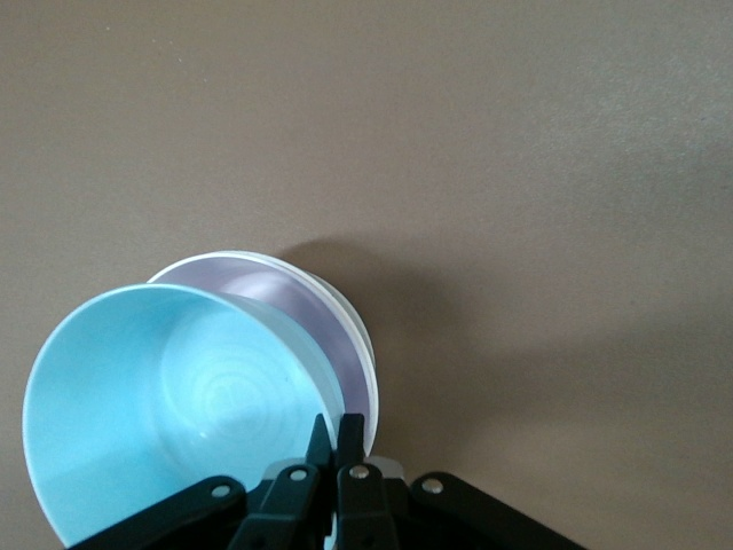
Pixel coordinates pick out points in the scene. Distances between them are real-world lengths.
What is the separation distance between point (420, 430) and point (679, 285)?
0.13 metres

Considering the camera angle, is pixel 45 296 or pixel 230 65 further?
pixel 45 296

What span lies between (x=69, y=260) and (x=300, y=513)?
0.799ft

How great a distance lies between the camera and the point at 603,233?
19.2cm

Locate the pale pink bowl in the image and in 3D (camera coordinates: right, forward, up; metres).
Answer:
(309,315), at (-0.026, 0.196, -0.017)

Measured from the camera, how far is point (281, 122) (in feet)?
0.73

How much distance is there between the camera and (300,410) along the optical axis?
181mm

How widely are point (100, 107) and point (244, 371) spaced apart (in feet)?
0.59

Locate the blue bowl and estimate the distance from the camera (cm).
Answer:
[172,391], 18.3 cm

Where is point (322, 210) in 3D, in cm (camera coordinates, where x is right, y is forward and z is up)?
(-2.4, 22.2, 3.3)

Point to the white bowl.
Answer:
(364, 344)

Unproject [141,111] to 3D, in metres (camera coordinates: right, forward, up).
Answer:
(-0.125, 0.241, 0.090)

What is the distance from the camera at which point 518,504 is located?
0.21 metres

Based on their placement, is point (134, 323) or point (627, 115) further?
point (627, 115)

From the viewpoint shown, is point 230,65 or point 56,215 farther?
point 56,215

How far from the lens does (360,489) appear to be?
0.11 m

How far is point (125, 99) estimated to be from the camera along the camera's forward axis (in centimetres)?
24.2

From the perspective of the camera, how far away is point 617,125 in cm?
18.6

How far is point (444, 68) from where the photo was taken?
0.20 meters
